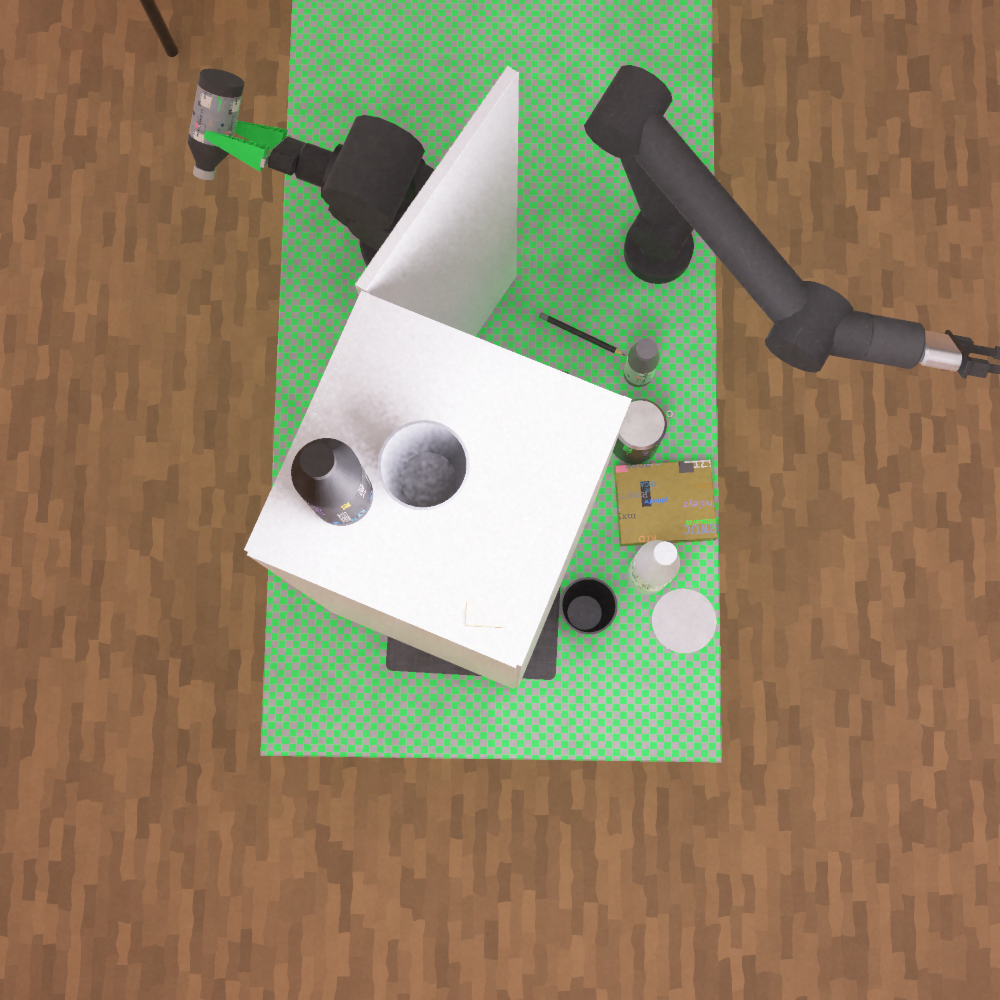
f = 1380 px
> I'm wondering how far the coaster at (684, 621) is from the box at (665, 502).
0.17 m
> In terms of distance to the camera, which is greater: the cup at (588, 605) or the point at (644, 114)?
The cup at (588, 605)
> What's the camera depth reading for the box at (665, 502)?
1.99 m
